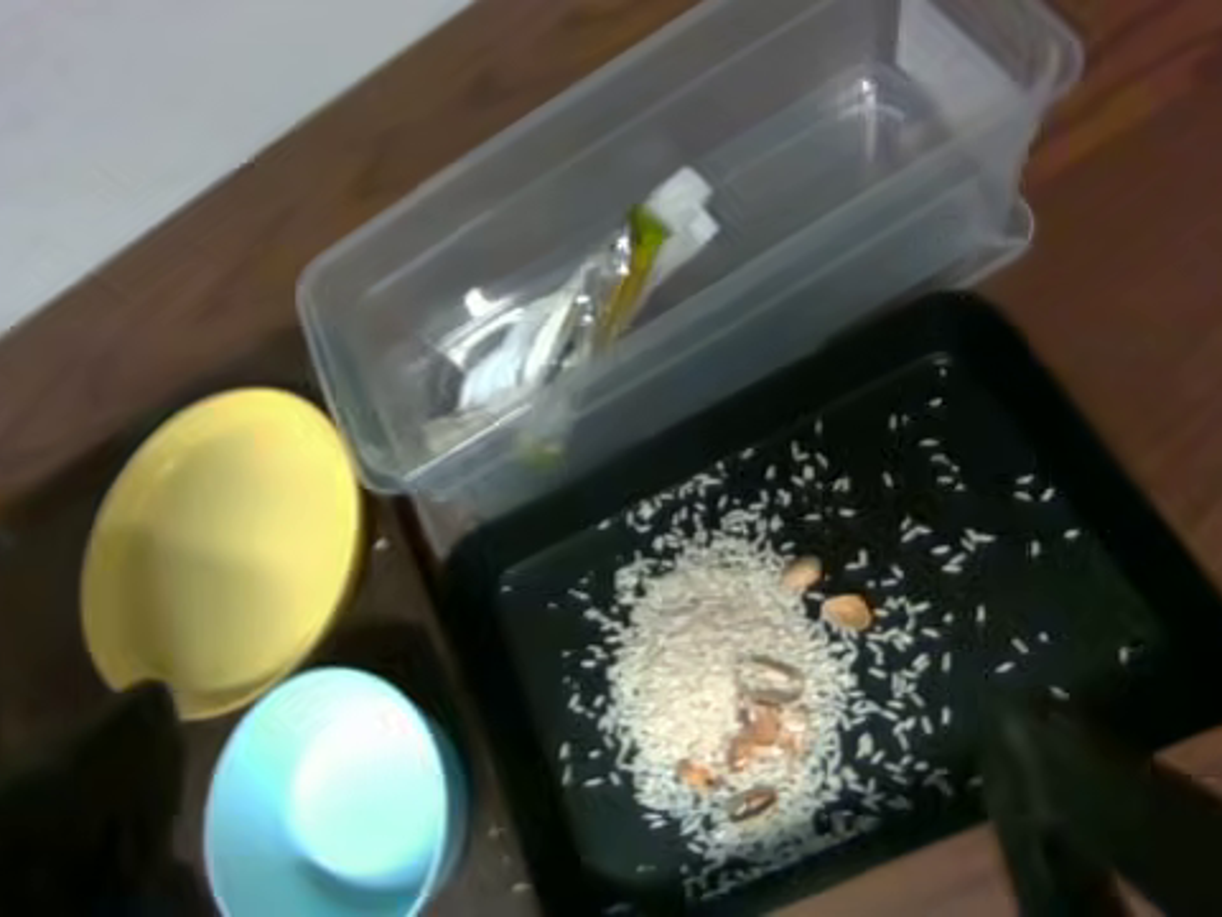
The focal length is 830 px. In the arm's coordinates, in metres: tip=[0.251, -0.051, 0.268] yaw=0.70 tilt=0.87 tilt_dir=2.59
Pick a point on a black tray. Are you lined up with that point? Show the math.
Black tray: pixel (927, 378)
Where the gripper would land, going straight down: (811, 780)
Offset right in the image: about 0.066 m
Offset up in the image: about 0.167 m
Image right, in the arm's axes = (cos(yaw), sin(yaw)) = (cos(0.70), sin(0.70)) = (0.765, 0.644)
Image up, in the arm's axes = (-sin(yaw), cos(yaw)) = (-0.644, 0.765)
Move = offset right * image right + offset up * image up = 0.066 * (0.765, 0.644) + 0.167 * (-0.644, 0.765) = (-0.057, 0.170) m
Target = tip + move = (0.251, -0.051) + (-0.057, 0.170) = (0.194, 0.119) m
Distance to move = sqrt((-0.057)^2 + 0.170^2) = 0.179 m
Lined up (within 0.02 m)? 0.179 >= 0.02, so no
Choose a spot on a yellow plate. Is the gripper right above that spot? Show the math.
Yellow plate: pixel (220, 561)
Where the gripper would land, going straight down: (811, 780)
Offset right in the image: about -0.314 m
Offset up in the image: about 0.113 m
Image right, in the arm's axes = (cos(yaw), sin(yaw)) = (cos(0.70), sin(0.70)) = (0.765, 0.644)
Image up, in the arm's axes = (-sin(yaw), cos(yaw)) = (-0.644, 0.765)
Move = offset right * image right + offset up * image up = -0.314 * (0.765, 0.644) + 0.113 * (-0.644, 0.765) = (-0.313, -0.116) m
Target = tip + move = (0.251, -0.051) + (-0.313, -0.116) = (-0.062, -0.167) m
Distance to move = sqrt((-0.313)^2 + (-0.116)^2) = 0.334 m
Lined up (within 0.02 m)? 0.334 >= 0.02, so no
